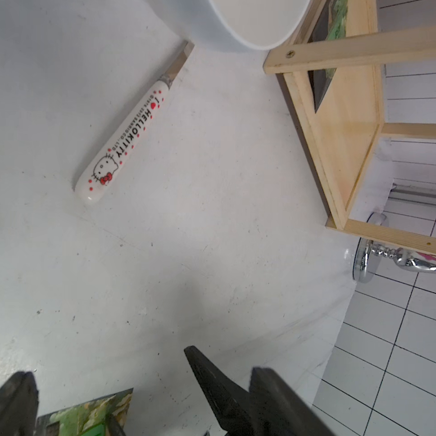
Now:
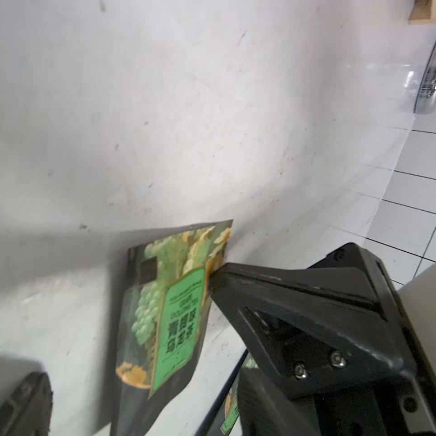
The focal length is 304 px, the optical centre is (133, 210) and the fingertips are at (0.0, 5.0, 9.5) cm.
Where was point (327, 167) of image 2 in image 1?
[266, 312]
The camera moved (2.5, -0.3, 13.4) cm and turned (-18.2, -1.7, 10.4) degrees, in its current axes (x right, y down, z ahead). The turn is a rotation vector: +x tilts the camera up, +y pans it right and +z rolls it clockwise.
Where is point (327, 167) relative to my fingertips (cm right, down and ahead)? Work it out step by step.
In image 1: (266, 312)
Lens distortion: small
Without the rotation = (266, 312) rotated by (18.2, 1.7, -10.4) degrees = (278, 188)
Disparity in x = 278 - 327 = -49 px
Pixels from centre = 278 - 133 = 145 px
Depth = (focal length * move right - pixels from centre * move ahead) / disparity = (304 * 2.5 - 145 * 13.4) / (-49) = (760 - 1943) / (-49) = -1183 / (-49) = 24.1 cm
Right of the camera ≈ 15.3 cm
Down from the camera ≈ -3.2 cm
Offset = (right, down, depth) - fingertips = (15.3, -3.2, 24.1) - (0.0, 5.0, 9.5) = (15.3, -8.2, 14.6) cm
Would the fingertips close on that exact spot? no
